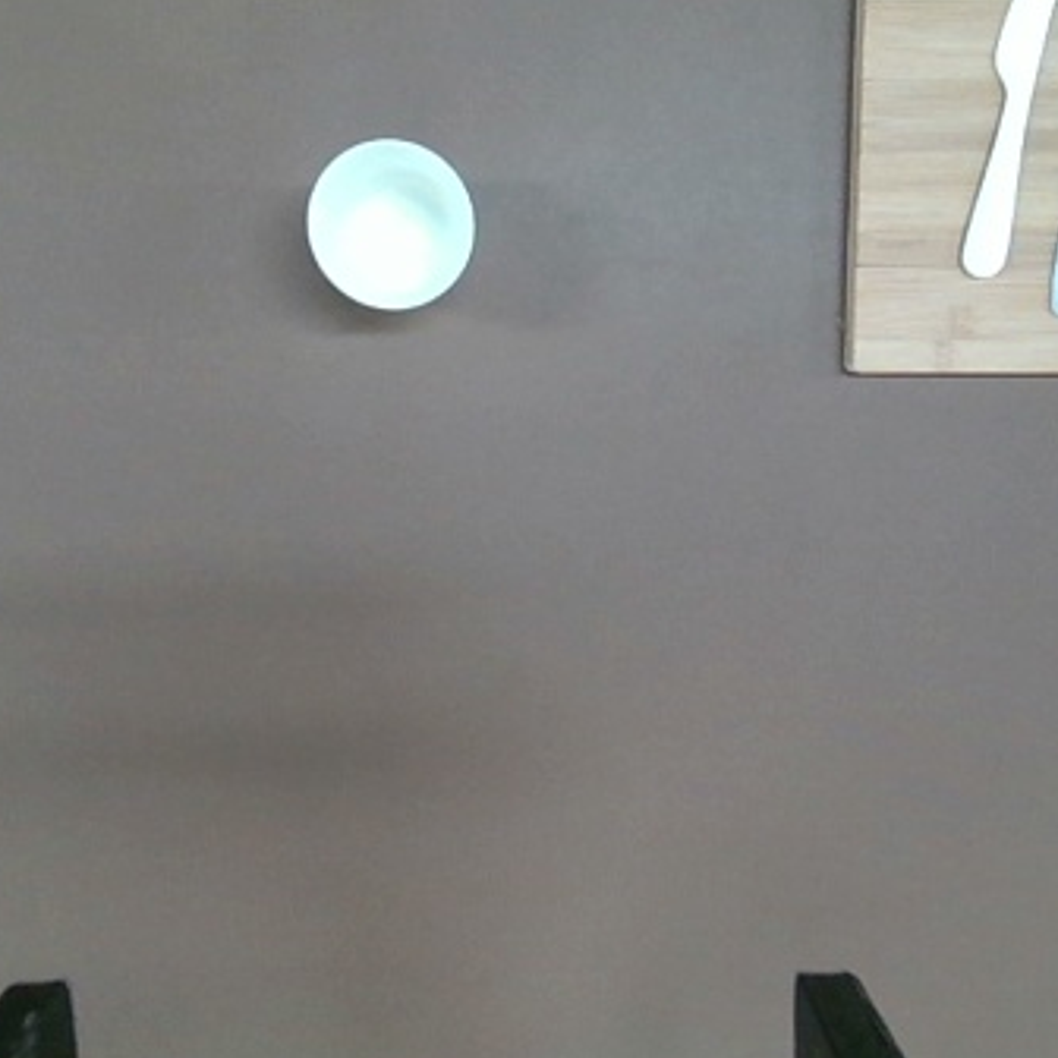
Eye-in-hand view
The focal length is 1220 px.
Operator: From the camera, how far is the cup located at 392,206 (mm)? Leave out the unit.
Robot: 570
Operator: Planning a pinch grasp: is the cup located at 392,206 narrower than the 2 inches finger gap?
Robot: No
